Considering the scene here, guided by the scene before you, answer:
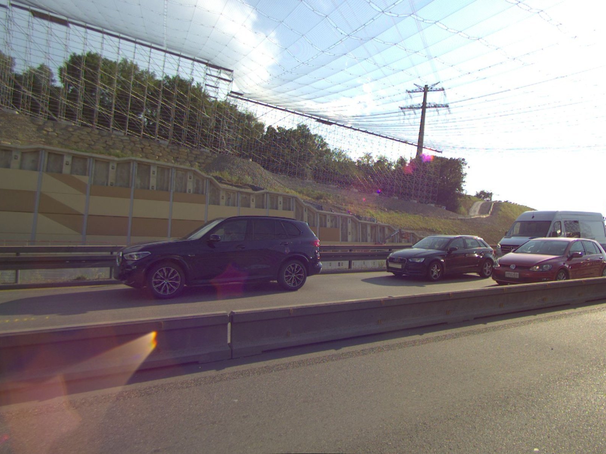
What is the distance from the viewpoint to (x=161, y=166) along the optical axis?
175 ft

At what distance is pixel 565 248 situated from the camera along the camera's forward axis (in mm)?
10233

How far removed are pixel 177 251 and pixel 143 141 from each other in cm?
6700

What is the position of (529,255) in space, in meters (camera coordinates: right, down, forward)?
(6.29, 0.75, 10.18)

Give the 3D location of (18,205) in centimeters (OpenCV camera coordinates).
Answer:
(-3263, -236, 4384)

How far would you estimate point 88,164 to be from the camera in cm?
4803

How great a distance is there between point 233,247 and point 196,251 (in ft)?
2.79

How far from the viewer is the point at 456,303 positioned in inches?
249

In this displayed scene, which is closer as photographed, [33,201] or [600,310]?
[600,310]

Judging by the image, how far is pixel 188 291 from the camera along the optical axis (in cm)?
828

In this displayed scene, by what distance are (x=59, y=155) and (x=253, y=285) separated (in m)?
48.7

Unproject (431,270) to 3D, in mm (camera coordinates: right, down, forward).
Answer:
(4024, 1310, 11513)

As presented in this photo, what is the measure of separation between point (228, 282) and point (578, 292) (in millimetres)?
8422

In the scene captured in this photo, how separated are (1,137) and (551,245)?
184ft

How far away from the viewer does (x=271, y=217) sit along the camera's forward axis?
6073 cm

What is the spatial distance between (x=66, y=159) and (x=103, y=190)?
213 inches

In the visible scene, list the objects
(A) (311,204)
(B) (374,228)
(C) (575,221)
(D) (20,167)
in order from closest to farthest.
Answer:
1. (C) (575,221)
2. (D) (20,167)
3. (A) (311,204)
4. (B) (374,228)

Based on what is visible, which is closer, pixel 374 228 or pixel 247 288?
pixel 247 288

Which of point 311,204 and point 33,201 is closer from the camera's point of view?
point 33,201

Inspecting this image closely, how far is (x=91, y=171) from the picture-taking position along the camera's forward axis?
48.6 meters

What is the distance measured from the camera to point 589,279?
8.63 metres

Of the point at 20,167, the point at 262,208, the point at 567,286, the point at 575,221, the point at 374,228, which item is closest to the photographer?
the point at 567,286

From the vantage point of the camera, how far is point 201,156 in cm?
7216
